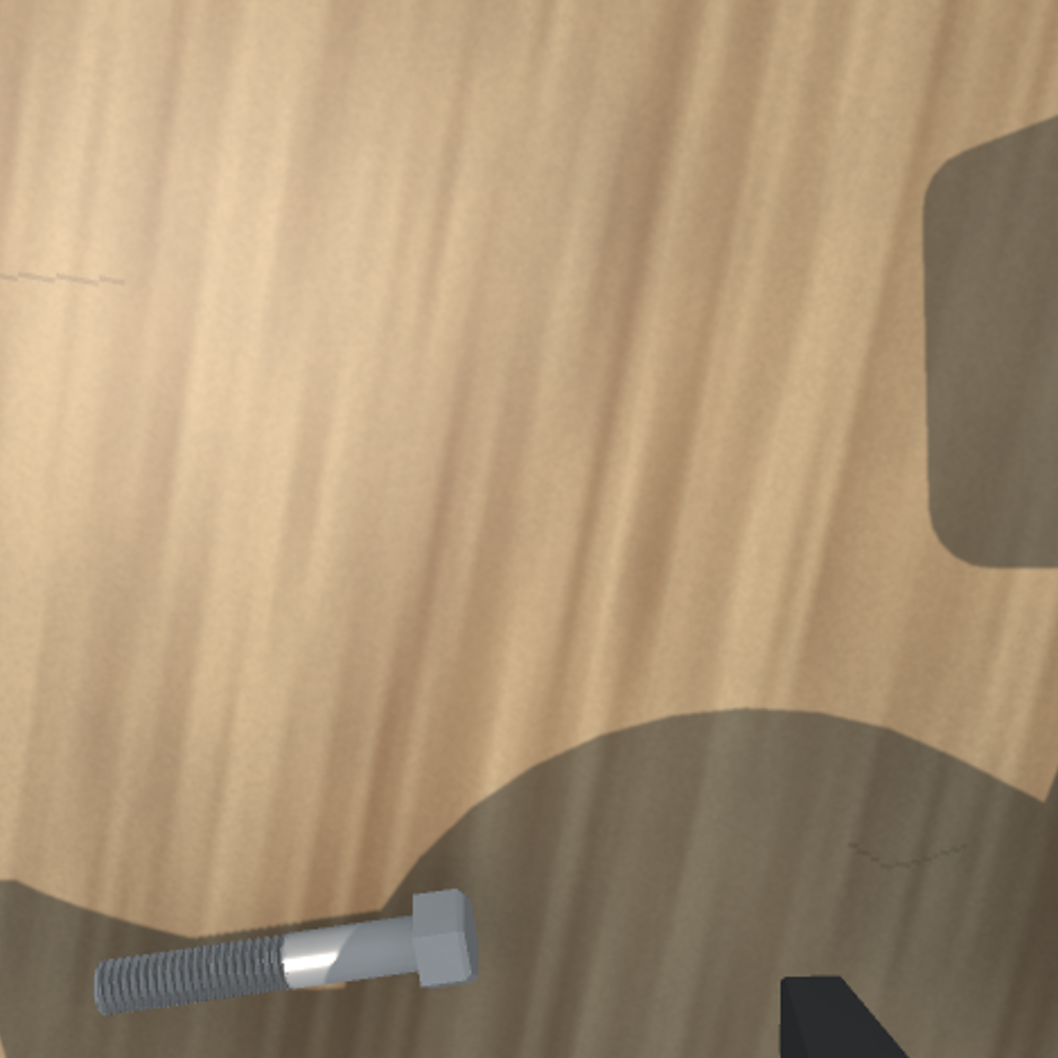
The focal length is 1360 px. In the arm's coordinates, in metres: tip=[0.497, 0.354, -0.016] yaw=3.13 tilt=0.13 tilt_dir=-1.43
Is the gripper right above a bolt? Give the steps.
Bolt: at (301, 959)
Spot straight below the gripper: (335, 883)
Offset right in the picture ≈ -0.002 m
Offset up in the picture ≈ -0.005 m
Picture right, in the arm's axes = (cos(yaw), sin(yaw)) = (cos(3.13), sin(3.13)) = (-1.000, 0.012)
Picture up, in the arm's axes = (-sin(yaw), cos(yaw)) = (-0.012, -1.000)
Move = offset right · picture right + offset up · picture up = -0.002 · (-1.000, 0.012) + (-0.005) · (-0.012, -1.000) = (0.002, 0.005) m
Target = tip + move = (0.497, 0.354) + (0.002, 0.005) = (0.499, 0.359) m
Distance to move = √(0.002² + 0.005²) = 0.005 m
Lined up (within 0.02 m)? 0.005 < 0.02, so yes
